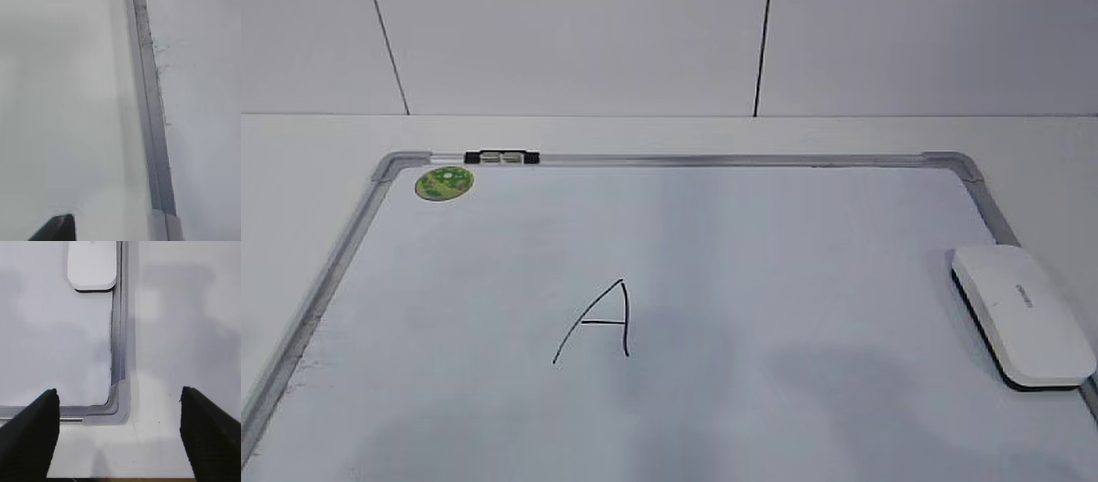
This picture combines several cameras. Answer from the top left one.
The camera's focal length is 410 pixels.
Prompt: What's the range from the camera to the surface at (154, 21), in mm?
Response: About 357 mm.

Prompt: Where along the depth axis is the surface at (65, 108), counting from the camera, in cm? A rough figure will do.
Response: I'd estimate 33 cm.

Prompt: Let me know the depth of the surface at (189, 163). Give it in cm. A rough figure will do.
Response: Close to 30 cm.

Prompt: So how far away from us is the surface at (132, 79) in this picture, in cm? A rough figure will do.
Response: The camera is 34 cm from the surface at (132, 79).

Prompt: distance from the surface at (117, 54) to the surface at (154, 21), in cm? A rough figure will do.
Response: Around 5 cm, point to point.

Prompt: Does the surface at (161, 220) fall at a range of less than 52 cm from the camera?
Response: yes

